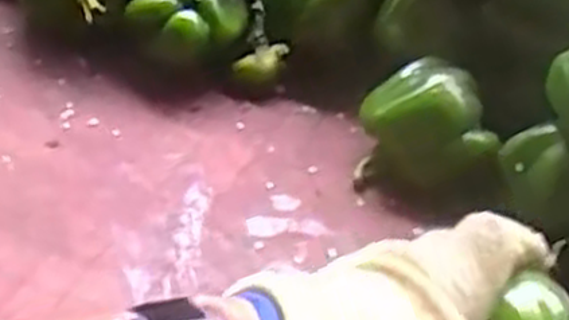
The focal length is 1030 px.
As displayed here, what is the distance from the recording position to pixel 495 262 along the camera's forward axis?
0.455 metres

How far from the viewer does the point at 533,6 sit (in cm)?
62.2

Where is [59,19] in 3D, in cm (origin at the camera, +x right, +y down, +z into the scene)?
(-15.2, -9.5, 68.8)

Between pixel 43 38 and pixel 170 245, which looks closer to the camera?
pixel 170 245

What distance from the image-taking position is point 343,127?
2.219ft

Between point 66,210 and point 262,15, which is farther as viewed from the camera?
point 262,15

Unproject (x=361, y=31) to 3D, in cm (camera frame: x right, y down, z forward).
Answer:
(5.1, -8.6, 68.9)

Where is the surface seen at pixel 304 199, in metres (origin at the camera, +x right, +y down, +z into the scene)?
(0.012, 0.024, 0.623)

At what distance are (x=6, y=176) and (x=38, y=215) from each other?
43 mm

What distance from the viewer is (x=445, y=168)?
61.5cm

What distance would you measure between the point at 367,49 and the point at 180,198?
0.560 feet

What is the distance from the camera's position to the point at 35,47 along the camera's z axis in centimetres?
70.1

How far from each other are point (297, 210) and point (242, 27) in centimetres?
14.7

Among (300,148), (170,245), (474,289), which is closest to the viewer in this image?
(474,289)

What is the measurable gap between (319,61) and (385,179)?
0.354 ft

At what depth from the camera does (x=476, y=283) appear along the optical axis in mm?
443

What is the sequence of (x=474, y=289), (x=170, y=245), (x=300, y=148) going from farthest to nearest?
(x=300, y=148), (x=170, y=245), (x=474, y=289)

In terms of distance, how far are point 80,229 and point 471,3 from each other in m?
0.274

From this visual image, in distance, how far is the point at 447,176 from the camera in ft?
2.016

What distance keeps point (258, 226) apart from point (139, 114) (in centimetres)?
12.1

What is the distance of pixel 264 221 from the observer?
1.985ft

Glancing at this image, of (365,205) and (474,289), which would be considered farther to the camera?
(365,205)

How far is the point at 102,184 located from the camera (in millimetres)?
610
